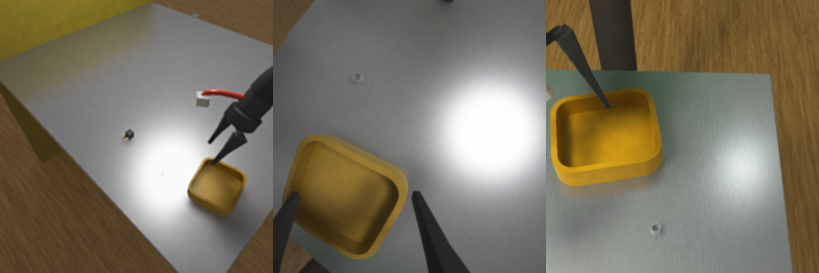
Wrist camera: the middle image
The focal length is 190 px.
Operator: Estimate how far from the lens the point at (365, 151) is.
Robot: 220 millimeters
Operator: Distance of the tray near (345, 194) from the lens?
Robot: 222 millimeters
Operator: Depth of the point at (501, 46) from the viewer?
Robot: 214 millimeters
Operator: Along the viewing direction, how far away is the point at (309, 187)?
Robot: 224 millimeters
